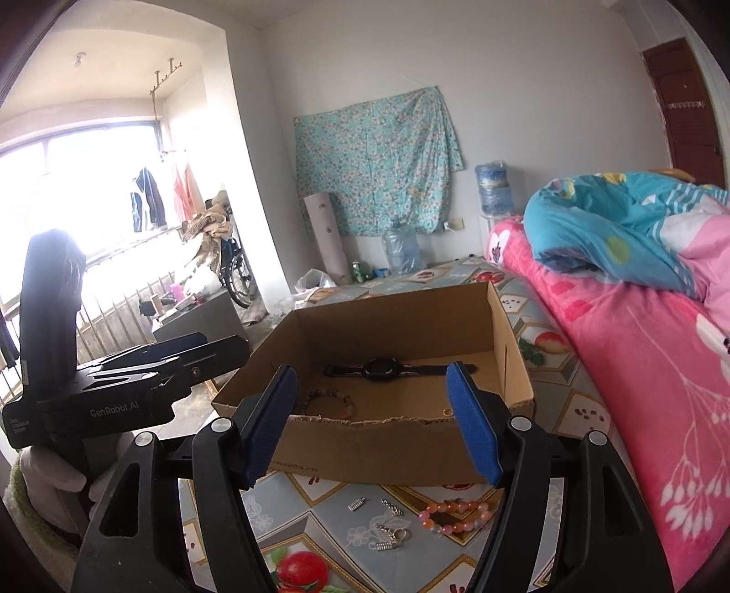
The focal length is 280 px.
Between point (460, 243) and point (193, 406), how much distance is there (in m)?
2.181

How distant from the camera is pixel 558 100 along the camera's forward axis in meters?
1.468

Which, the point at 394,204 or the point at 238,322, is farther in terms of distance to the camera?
the point at 394,204

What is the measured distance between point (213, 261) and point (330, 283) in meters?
0.909

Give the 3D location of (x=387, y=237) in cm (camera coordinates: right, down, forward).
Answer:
(9.9, -46.0, 207.5)

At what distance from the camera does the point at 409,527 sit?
0.184m

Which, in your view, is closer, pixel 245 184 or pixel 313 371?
pixel 313 371

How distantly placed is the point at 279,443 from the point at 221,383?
1185 mm

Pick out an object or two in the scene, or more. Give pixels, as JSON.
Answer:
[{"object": "pink floral quilt", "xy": [639, 365]}]

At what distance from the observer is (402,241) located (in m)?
2.054

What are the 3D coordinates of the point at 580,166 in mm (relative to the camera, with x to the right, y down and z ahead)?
(1709, -1097, 1661)

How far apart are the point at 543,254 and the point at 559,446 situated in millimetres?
480

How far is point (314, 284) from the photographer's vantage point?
6.696 ft

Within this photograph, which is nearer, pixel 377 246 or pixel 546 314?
pixel 546 314

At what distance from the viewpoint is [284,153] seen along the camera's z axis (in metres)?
2.001

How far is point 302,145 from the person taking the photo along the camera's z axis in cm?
203.0

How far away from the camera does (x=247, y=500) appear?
0.232 metres

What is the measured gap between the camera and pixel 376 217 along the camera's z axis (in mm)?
2194
